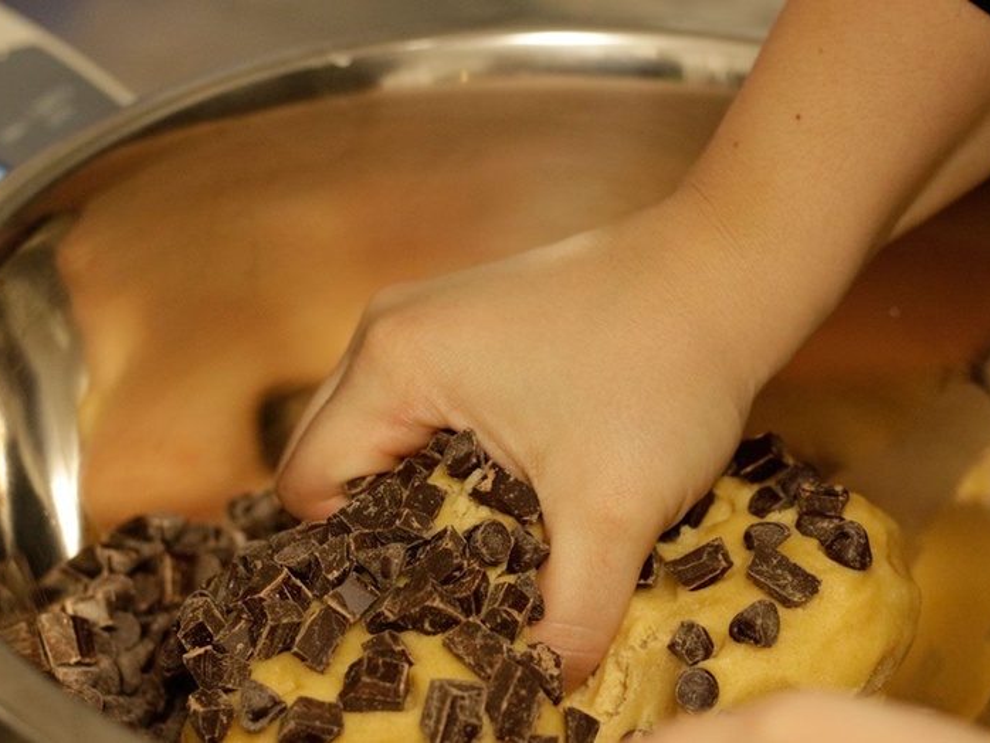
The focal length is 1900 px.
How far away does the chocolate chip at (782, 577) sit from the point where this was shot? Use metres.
Maybe 0.351m.
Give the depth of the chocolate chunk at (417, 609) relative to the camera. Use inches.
13.2in or so.
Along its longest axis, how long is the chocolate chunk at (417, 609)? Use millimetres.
I make the chocolate chunk at (417, 609) about 17mm.
